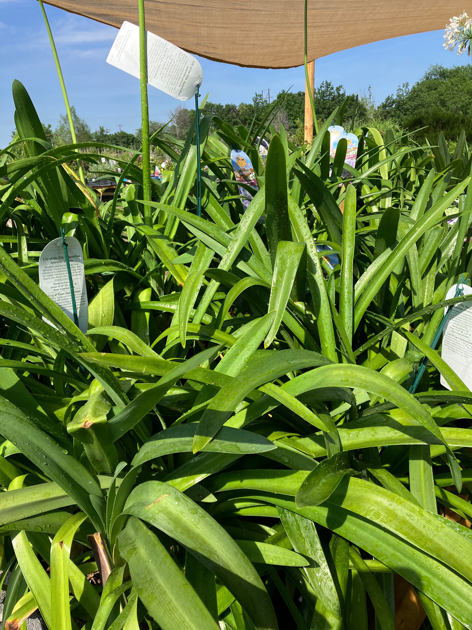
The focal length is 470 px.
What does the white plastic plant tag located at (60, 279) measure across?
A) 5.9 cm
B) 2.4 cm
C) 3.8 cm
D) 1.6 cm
A
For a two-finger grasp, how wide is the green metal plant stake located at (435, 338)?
0.6 cm
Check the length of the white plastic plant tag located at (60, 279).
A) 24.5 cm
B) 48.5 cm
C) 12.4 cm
C
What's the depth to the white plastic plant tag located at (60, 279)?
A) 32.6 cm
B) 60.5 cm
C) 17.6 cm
B
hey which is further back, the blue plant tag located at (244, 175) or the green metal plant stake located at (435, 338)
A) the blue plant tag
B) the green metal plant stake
A
